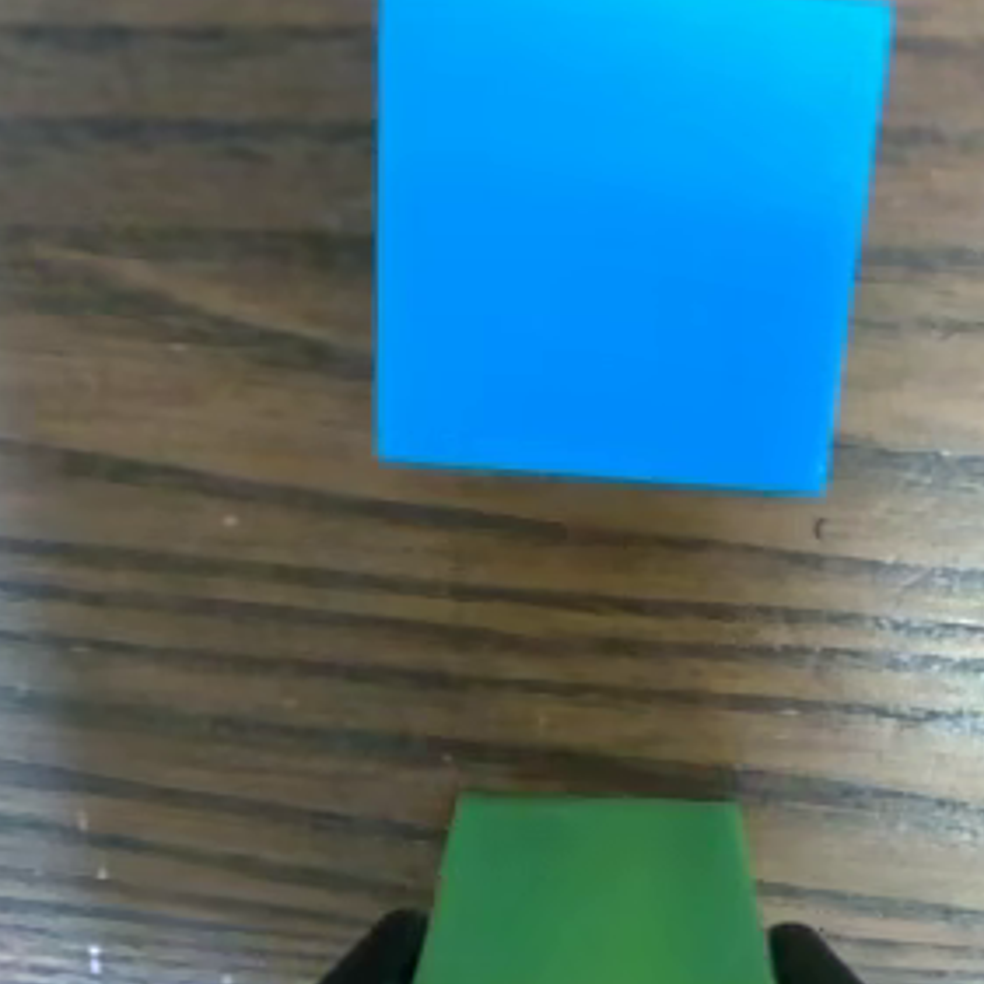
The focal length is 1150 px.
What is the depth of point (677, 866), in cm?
9.4
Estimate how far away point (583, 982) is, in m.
0.081
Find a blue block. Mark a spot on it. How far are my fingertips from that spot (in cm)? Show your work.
Where the fingertips would meet: pixel (593, 974), depth: about 9.9 cm
Blue block: pixel (621, 120), depth: about 6.0 cm
Forward = object depth - fingertip depth = 6.0 - 9.9 = -3.9 cm
Right of the fingertips: about 0.1 cm
Down from the fingertips: about -5.7 cm
Distance = sqrt(forward^2 + right^2 + down^2) = sqrt((-3.9)^2 + 0.1^2 + (-5.7)^2) = 6.9 cm
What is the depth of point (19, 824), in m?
0.106
